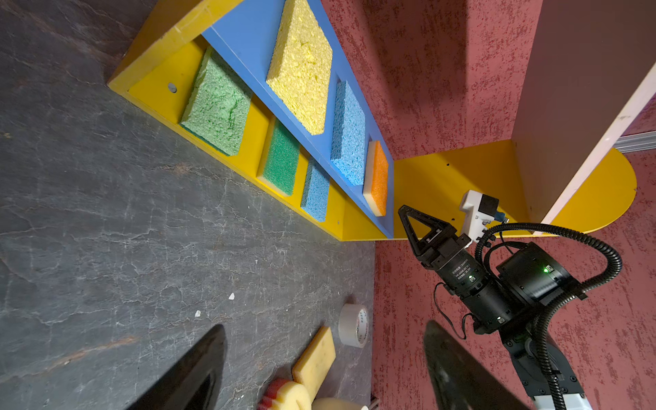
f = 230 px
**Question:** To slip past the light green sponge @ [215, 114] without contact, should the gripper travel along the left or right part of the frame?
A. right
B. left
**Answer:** A

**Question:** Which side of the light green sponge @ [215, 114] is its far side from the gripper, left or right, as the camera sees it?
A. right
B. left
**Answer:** B

